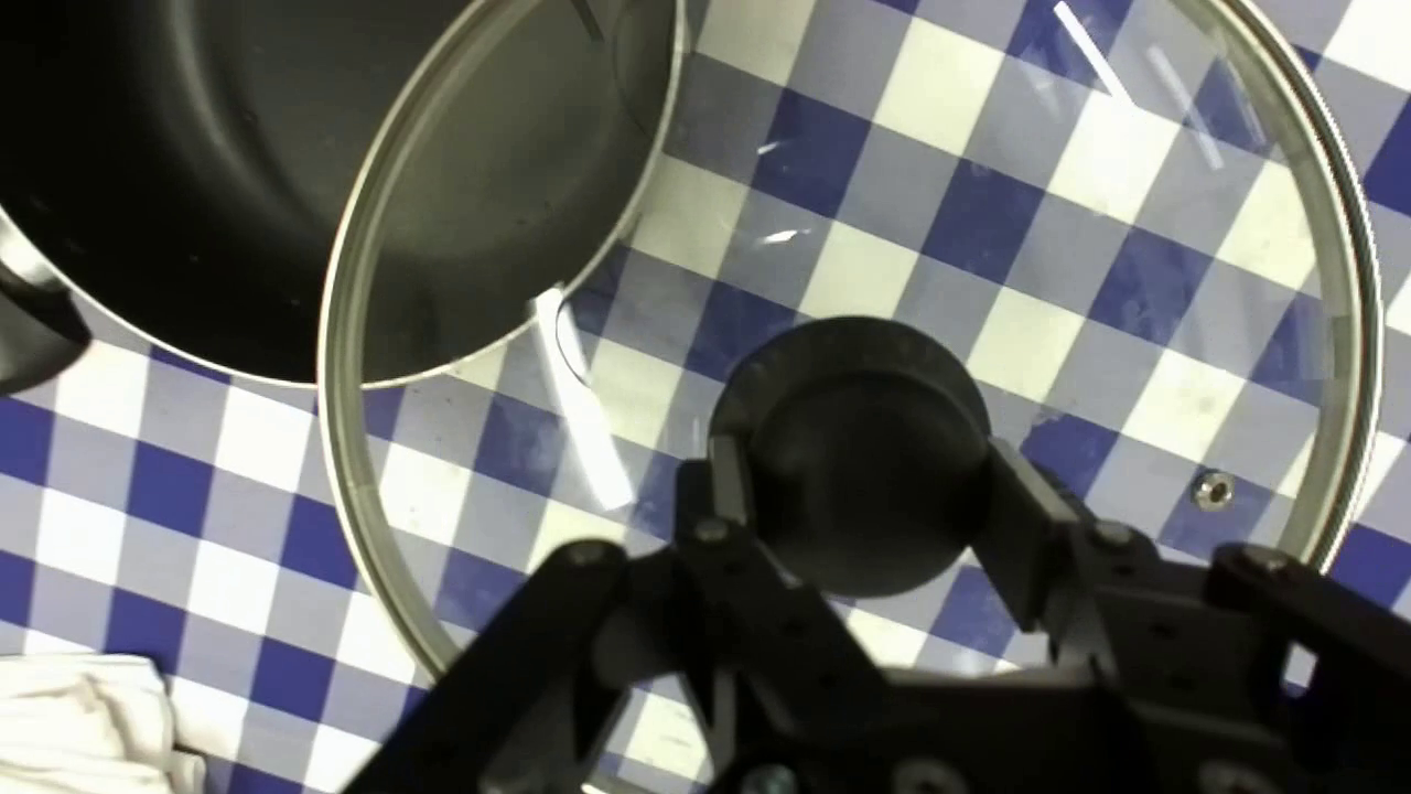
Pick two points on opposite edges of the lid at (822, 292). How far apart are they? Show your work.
Real size ≈ 24.5 cm
Edges: (321, 353), (1367, 226)
Apparent size = sqrt((1367 - 321)^2 + (353 - 226)^2) = 1054 px
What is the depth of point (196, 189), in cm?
35.0
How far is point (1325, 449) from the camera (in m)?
0.194
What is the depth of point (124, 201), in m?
0.326
